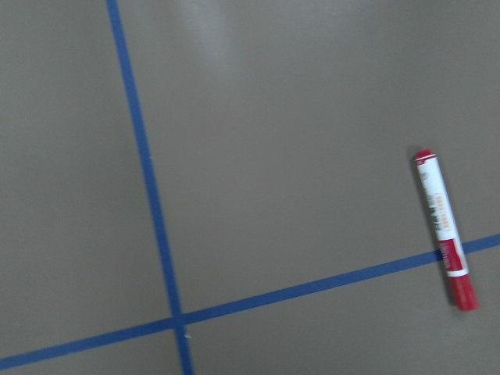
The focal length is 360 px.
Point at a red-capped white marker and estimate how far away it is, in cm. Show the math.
Pixel: (441, 215)
Endpoints: (423, 150), (469, 310)
Span in pixels = √((469 - 423)² + (310 - 150)²) = 166 px
Actual span ≈ 14.4 cm
Depth = focal length × actual span / span in pixels = 360 × 14.4 / 166 = 31.2 cm
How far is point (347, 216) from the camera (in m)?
0.324
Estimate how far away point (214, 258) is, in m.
0.320
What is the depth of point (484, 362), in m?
0.319
